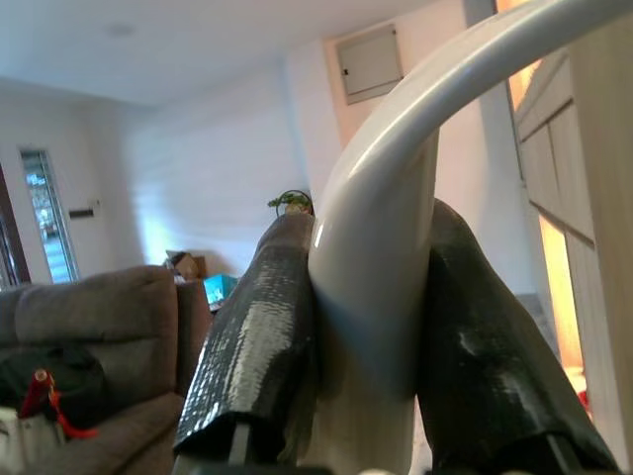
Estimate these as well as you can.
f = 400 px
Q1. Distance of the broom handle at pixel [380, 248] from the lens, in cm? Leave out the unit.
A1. 6.0

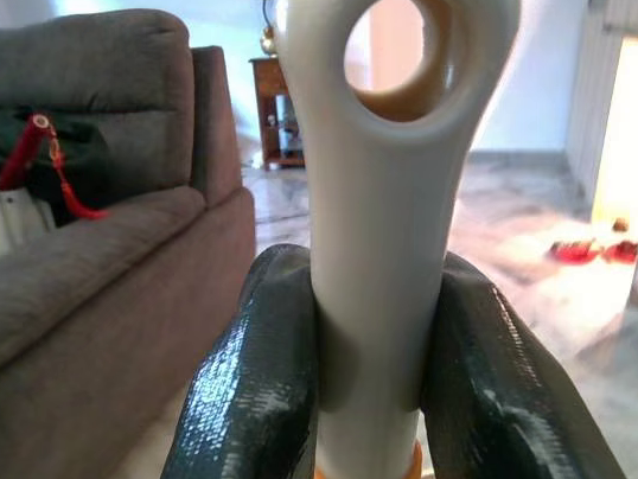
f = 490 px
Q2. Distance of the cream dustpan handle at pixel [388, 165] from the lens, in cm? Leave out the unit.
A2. 6.0

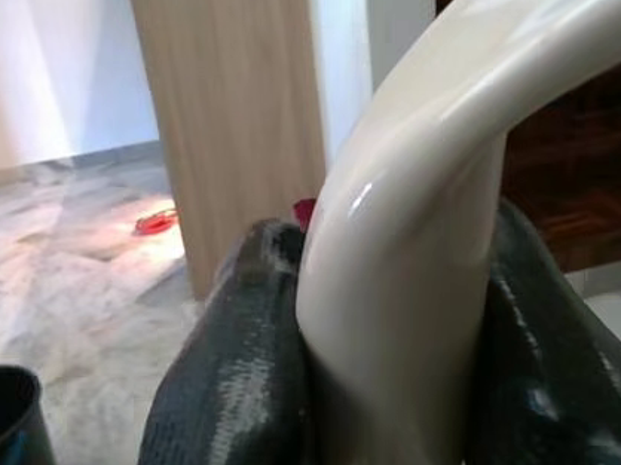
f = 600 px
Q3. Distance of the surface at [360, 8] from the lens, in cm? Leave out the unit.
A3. 113.2

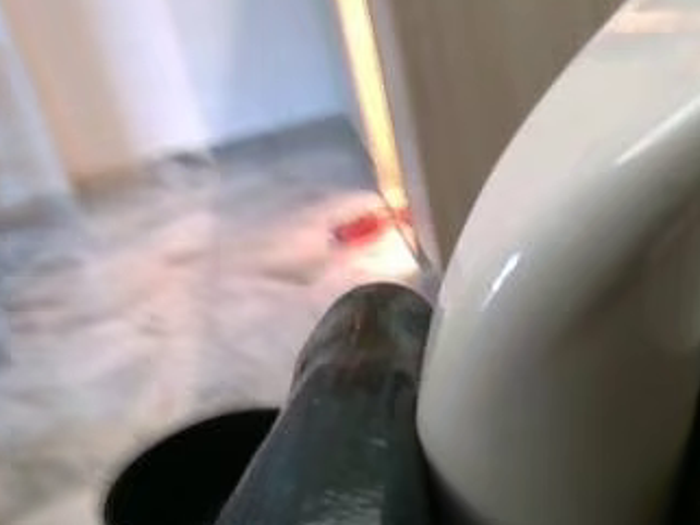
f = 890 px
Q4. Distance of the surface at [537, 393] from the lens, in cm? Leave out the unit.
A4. 5.7

